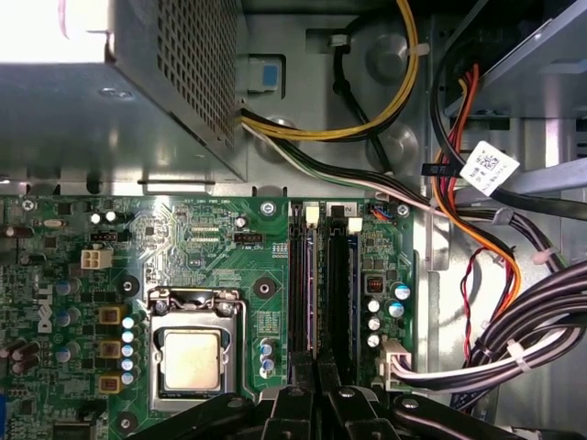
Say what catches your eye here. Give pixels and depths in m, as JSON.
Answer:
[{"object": "white printed tag", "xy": [488, 170], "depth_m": 0.118}, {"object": "green motherboard", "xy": [202, 248], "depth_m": 0.197}, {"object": "silver processor", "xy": [191, 357], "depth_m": 0.190}]

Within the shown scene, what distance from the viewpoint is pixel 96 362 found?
19.6 centimetres

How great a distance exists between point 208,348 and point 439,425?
13.0 cm

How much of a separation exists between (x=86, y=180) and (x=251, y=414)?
0.16 metres

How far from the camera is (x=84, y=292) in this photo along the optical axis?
19.7 centimetres

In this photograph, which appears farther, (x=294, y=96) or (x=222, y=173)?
(x=294, y=96)

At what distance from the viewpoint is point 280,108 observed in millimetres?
208

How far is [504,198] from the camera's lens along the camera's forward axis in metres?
0.13

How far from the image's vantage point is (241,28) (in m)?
0.18

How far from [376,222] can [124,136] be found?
0.13m

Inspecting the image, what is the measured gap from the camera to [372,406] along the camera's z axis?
0.10m

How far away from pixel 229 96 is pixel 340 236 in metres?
0.09

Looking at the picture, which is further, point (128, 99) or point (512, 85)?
point (512, 85)

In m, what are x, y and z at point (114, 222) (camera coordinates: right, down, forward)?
(-0.096, -0.001, 0.195)

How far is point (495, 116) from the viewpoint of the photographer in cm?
19.8

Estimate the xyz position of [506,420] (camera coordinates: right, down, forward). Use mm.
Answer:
(123, 112, 205)

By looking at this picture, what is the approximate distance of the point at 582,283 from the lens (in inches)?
5.07

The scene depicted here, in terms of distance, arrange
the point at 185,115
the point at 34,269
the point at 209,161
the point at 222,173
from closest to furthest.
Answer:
the point at 185,115 < the point at 209,161 < the point at 222,173 < the point at 34,269
